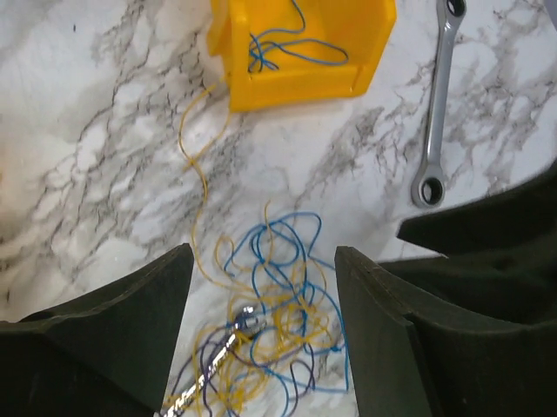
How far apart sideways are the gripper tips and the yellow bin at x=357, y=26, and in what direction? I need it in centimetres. The side offset from the fingertips to the yellow bin works out to 6.6 cm right.
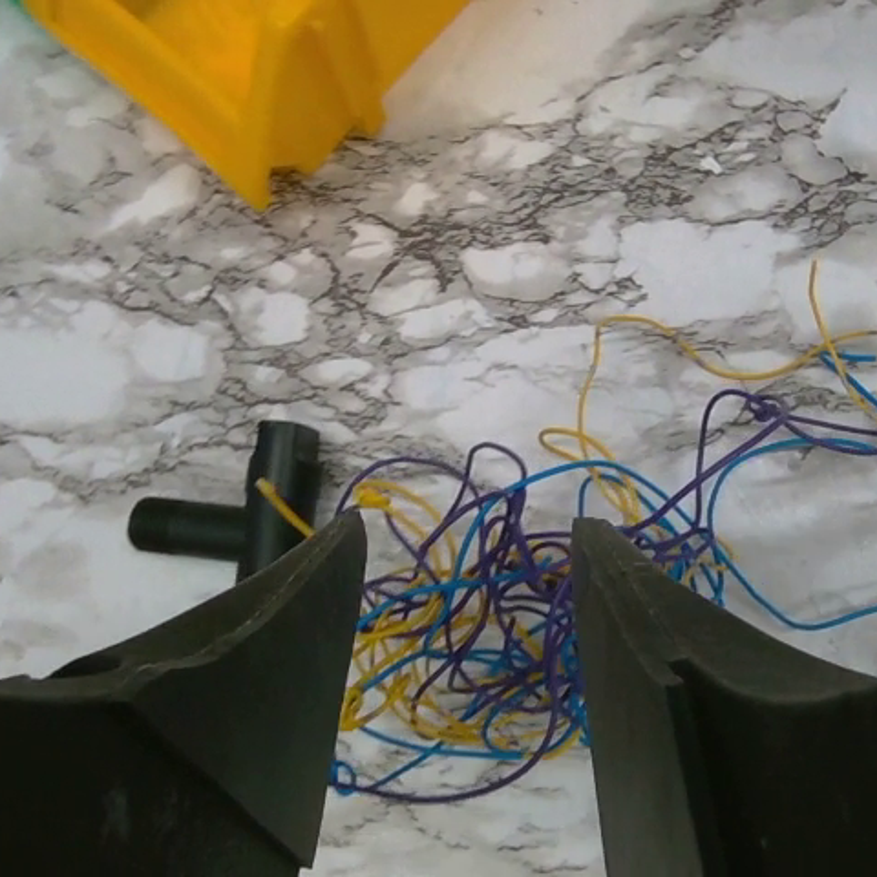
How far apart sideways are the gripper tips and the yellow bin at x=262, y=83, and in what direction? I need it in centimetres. The side offset from the fingertips to the yellow bin works out to 6.6 cm left.
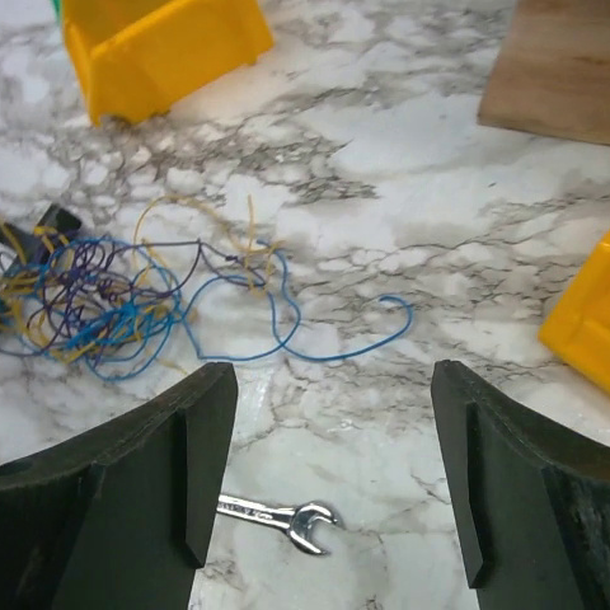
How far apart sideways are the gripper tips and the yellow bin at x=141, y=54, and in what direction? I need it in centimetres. The side offset from the fingertips to the yellow bin at x=141, y=54 works out to 15.6 cm left.
